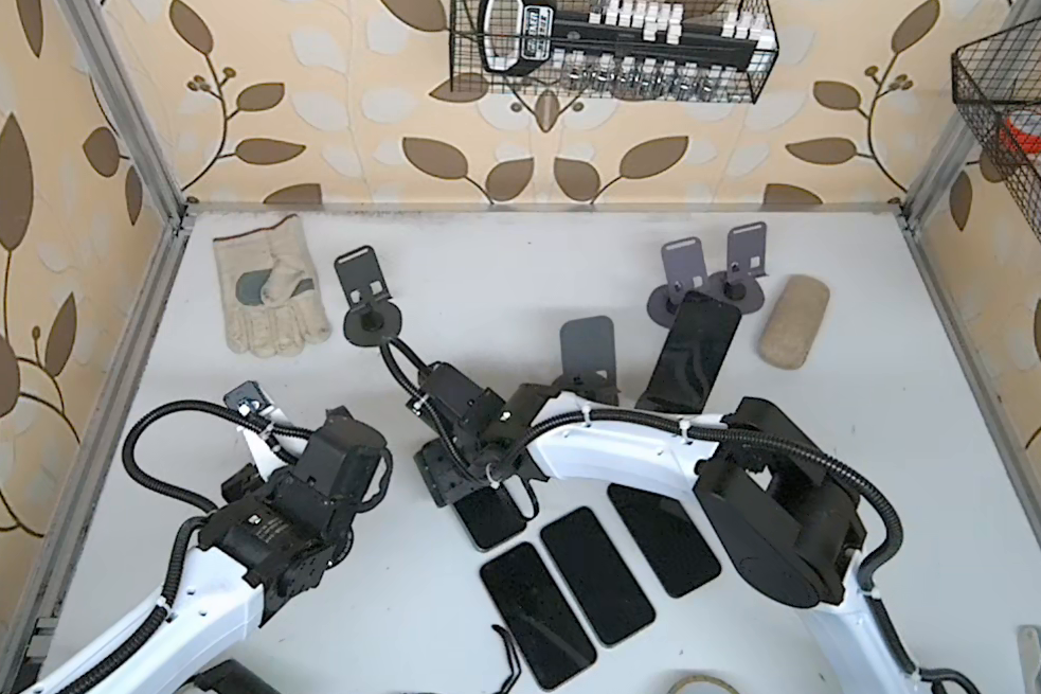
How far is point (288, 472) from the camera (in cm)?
64.0
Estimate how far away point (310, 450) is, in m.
0.634
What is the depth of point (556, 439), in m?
0.653
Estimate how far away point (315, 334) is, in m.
1.064
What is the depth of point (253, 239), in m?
1.185
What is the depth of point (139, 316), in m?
1.164
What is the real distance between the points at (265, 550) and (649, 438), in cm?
29.9
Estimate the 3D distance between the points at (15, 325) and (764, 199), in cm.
105.9
